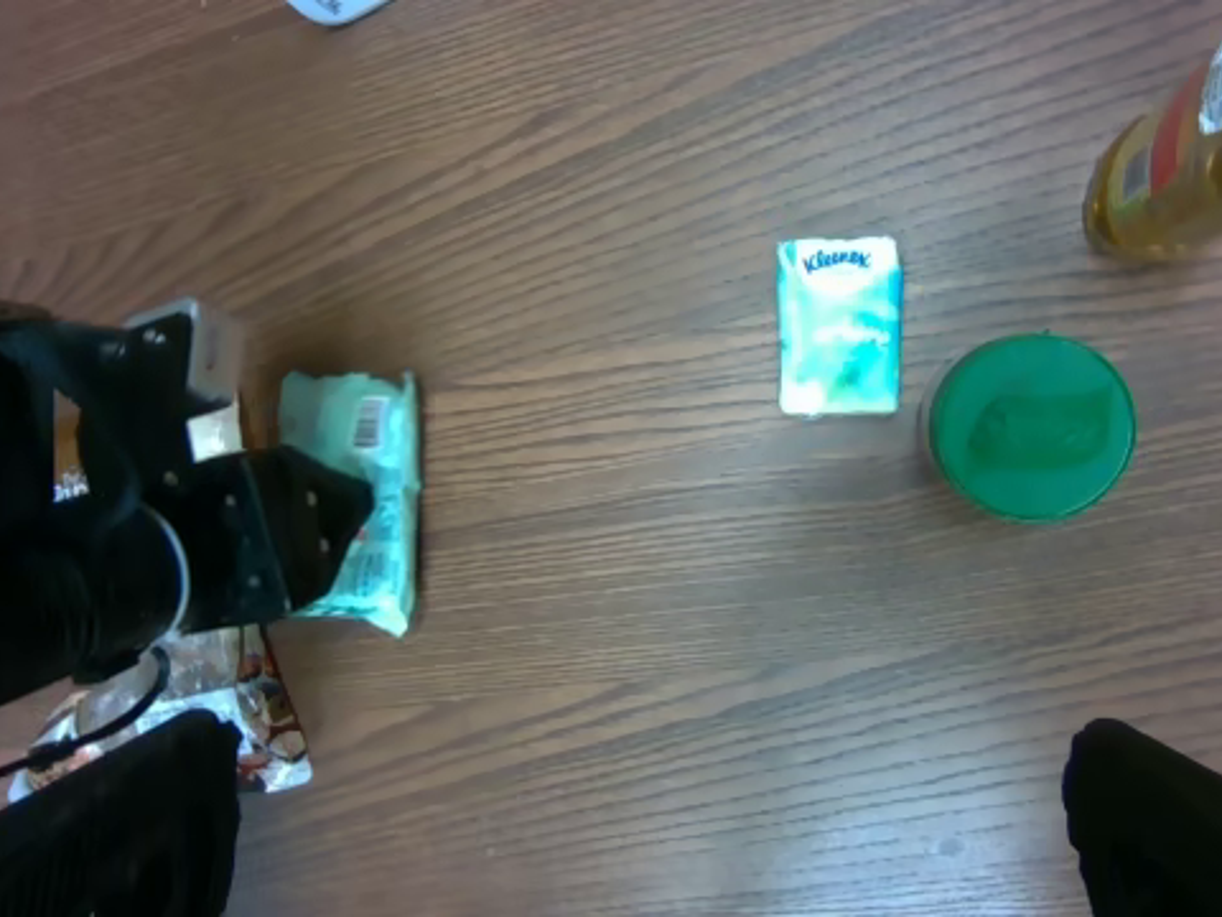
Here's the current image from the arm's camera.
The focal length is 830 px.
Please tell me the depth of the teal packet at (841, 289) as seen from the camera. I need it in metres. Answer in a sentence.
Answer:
The teal packet at (841, 289) appears at a camera distance of 0.349 metres.
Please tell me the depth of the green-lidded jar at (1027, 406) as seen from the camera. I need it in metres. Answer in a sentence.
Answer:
The green-lidded jar at (1027, 406) appears at a camera distance of 0.283 metres.
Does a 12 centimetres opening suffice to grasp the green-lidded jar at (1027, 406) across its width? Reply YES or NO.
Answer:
YES
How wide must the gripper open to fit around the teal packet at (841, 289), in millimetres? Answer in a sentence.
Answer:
The teal packet at (841, 289) has a width of 50 millimetres.
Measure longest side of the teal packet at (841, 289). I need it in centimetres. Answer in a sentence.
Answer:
At its longest, the teal packet at (841, 289) measures roughly 7.3 centimetres.
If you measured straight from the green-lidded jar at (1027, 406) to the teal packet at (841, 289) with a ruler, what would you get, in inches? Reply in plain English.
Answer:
Straight-line distance, the green-lidded jar at (1027, 406) to the teal packet at (841, 289): 3.9 inches.
